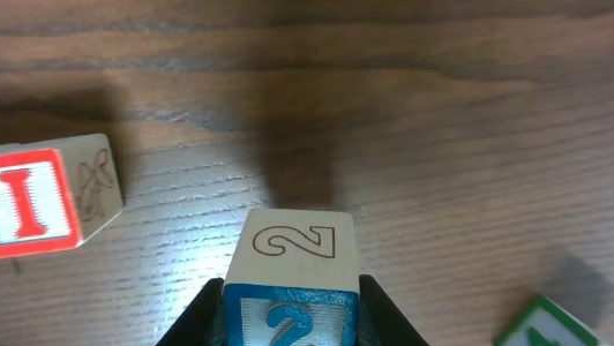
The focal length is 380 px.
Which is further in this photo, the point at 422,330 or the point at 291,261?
the point at 422,330

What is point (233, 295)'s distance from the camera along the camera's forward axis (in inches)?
3.19

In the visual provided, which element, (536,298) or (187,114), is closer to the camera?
(187,114)

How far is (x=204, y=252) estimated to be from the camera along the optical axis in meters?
0.139

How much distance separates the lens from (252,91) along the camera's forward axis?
5.01 inches

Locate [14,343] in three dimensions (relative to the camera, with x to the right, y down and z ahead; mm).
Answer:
(-117, 68, 142)

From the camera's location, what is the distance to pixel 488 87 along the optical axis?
13.2cm

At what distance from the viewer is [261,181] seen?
0.134 m

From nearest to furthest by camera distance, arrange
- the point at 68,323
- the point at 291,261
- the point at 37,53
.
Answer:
the point at 291,261 → the point at 37,53 → the point at 68,323

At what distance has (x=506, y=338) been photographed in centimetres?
15.1

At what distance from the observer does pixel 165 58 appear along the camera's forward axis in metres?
0.123

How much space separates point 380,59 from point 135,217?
0.104m

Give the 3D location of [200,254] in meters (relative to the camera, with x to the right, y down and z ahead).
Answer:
(-0.040, 0.031, 0.139)

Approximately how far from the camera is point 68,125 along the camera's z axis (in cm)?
12.5

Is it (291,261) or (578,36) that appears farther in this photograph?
(578,36)

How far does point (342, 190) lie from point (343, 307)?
0.200 ft

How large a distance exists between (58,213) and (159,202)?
0.036 metres

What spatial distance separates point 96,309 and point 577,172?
0.619 ft

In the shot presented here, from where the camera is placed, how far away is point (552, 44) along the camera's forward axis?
5.15 inches

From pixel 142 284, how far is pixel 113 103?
0.069 meters

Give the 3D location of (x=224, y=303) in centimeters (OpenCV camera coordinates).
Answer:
(-1.9, 2.9, 8.3)

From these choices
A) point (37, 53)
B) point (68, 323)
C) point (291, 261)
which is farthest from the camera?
point (68, 323)
